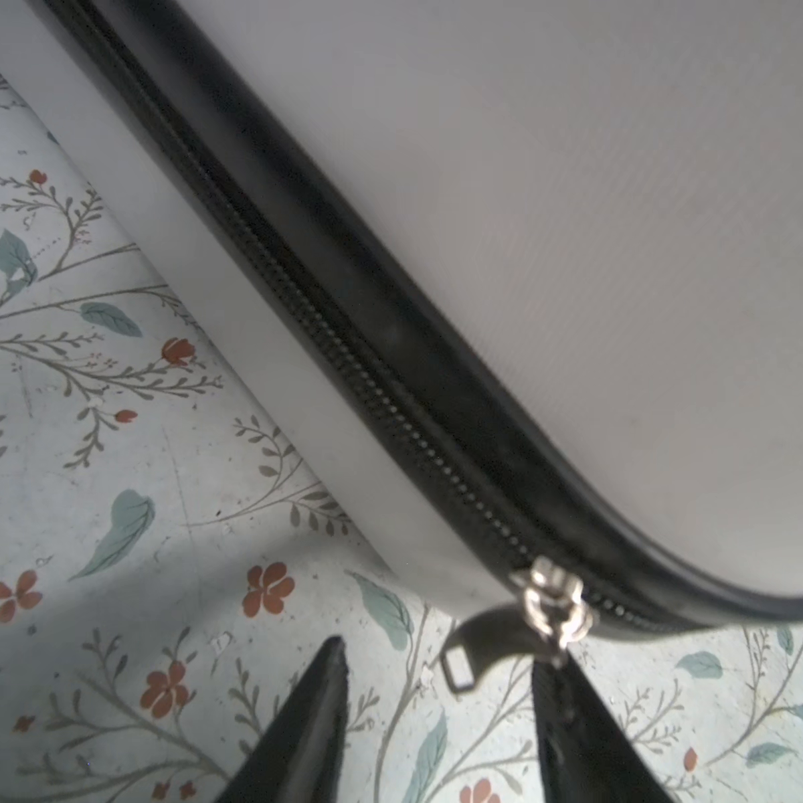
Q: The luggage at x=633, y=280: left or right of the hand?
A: Right
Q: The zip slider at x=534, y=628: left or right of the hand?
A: Right
